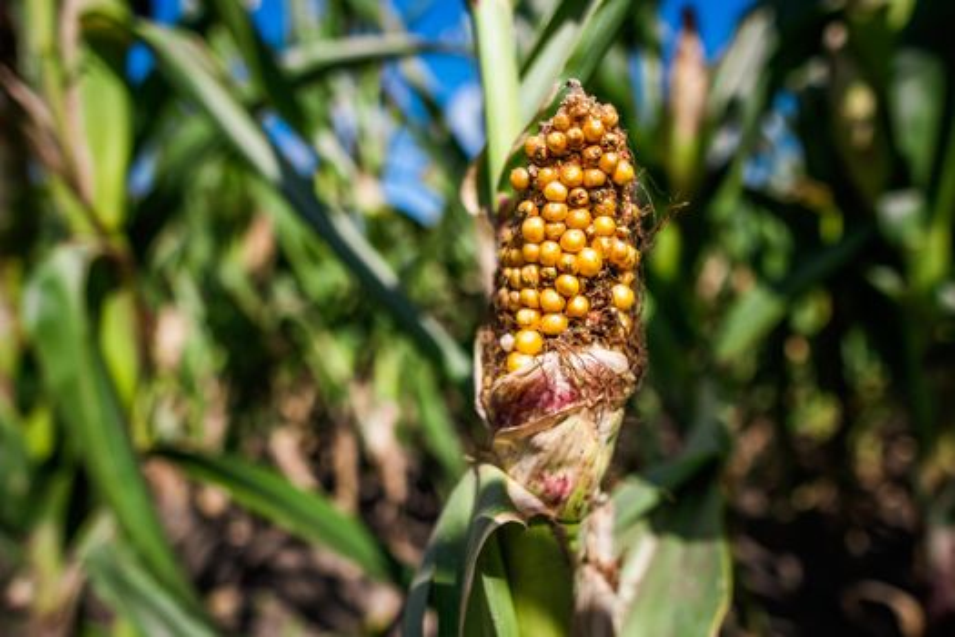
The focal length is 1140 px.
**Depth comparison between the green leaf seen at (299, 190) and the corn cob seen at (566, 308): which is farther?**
Of the pair the green leaf seen at (299, 190) and the corn cob seen at (566, 308), the one farther out is the green leaf.

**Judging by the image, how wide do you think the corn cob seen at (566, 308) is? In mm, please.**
The true width of the corn cob seen at (566, 308) is 48mm.

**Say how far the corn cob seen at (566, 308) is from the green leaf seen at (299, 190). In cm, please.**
The distance from the corn cob seen at (566, 308) to the green leaf seen at (299, 190) is 21.3cm.

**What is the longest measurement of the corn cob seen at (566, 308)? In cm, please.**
In the real world, the longest dimension of the corn cob seen at (566, 308) is about 14.2cm.

